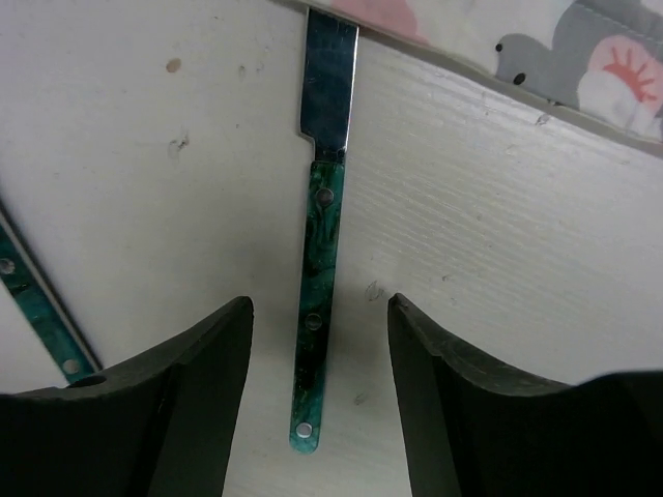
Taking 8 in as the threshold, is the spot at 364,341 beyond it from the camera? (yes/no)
No.
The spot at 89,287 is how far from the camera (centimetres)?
Roughly 15.9 cm.
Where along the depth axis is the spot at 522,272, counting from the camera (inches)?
Roughly 5.7 in.
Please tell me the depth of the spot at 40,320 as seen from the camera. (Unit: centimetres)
Roughly 16.0 cm.
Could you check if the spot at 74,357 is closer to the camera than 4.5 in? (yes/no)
No.
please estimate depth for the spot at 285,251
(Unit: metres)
Roughly 0.149 m.
